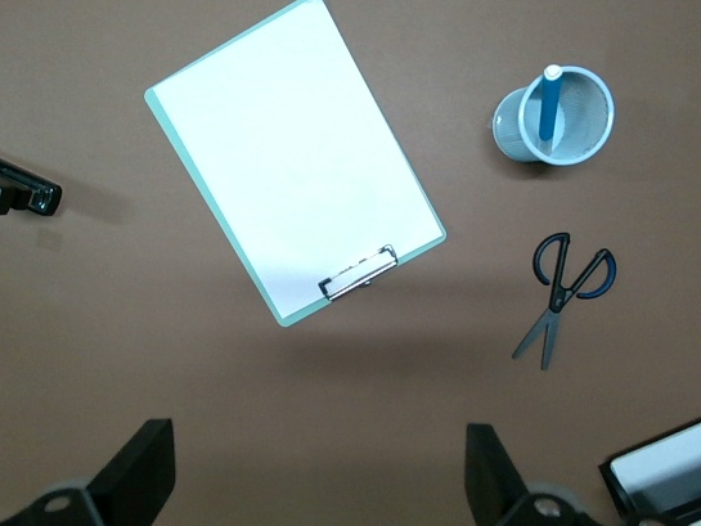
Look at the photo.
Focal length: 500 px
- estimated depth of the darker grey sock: not in this picture
- blue marker position in the image: (551, 106)
